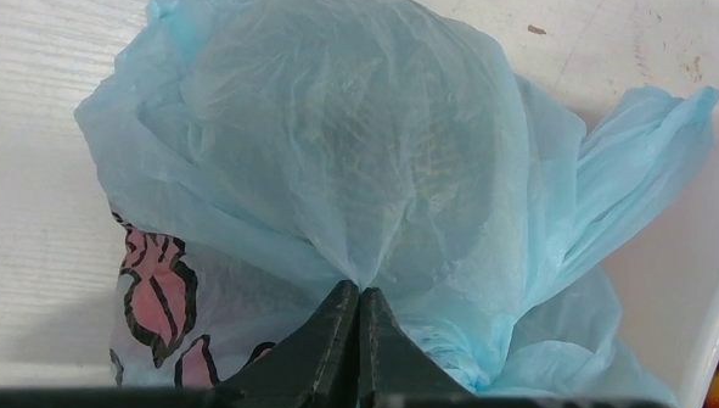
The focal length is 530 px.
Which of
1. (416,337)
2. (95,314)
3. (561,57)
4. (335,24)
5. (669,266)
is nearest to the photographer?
(416,337)

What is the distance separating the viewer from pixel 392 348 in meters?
0.094

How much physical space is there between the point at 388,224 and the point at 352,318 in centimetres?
3.3

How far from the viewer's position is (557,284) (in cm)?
18.5

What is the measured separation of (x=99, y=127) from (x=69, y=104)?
0.227 feet

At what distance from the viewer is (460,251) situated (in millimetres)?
155

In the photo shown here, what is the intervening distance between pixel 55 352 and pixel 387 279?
0.180 m

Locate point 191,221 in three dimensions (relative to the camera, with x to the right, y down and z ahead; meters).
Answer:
(-0.050, 0.005, 0.159)

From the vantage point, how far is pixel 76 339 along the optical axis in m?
0.243

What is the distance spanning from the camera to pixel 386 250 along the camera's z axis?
5.85 inches

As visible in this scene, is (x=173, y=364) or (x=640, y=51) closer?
(x=173, y=364)

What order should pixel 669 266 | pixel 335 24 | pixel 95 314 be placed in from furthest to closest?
pixel 95 314 > pixel 669 266 > pixel 335 24

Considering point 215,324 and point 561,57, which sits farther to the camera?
point 561,57

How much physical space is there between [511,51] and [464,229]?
0.174 m

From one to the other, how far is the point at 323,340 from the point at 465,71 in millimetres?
105

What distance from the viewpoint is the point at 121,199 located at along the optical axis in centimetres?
16.7

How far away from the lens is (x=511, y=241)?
161 millimetres

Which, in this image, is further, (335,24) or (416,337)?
(335,24)

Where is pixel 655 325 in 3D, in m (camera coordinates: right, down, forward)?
(0.115, 0.047, 0.197)

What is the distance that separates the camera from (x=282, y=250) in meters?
0.154

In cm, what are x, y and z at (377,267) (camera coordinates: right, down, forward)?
(0.5, 1.8, 14.7)

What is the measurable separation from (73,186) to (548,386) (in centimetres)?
21.1

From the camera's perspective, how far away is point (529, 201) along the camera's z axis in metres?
0.173
